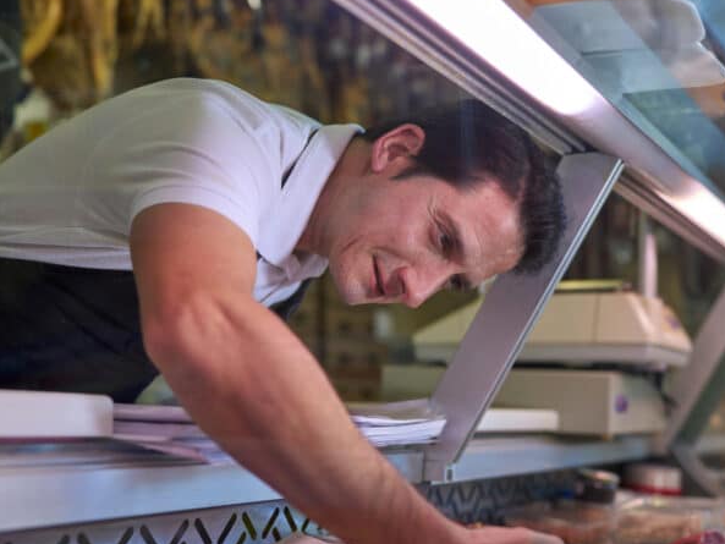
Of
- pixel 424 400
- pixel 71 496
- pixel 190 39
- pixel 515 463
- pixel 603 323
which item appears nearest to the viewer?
pixel 71 496

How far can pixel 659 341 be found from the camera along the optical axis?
95.5 inches

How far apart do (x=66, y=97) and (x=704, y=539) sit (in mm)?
3000

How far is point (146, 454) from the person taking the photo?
42.2 inches

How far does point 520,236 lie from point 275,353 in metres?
0.73

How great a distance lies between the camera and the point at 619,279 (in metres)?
2.46

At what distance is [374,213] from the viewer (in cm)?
137

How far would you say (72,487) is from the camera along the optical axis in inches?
37.7

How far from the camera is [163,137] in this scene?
1137 mm

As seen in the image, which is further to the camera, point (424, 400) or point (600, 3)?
point (424, 400)

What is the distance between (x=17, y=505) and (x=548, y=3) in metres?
0.80

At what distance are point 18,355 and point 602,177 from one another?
1.03 m

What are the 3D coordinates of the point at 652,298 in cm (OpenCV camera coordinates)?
(78, 7, 249)

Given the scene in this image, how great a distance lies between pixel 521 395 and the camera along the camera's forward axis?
7.96ft

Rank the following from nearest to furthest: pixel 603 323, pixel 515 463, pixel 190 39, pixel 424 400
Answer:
pixel 424 400 → pixel 515 463 → pixel 603 323 → pixel 190 39

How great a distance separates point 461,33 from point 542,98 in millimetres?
276

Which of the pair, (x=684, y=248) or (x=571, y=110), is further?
(x=684, y=248)

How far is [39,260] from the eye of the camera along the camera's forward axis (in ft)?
4.69

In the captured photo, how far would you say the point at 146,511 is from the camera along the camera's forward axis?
1.07m

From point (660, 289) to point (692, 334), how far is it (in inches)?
15.4

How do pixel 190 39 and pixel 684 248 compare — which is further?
pixel 190 39

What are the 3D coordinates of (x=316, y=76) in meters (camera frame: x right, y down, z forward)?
(-0.22, -0.94, 4.47)

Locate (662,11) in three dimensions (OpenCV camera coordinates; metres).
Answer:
(0.36, -0.31, 1.12)
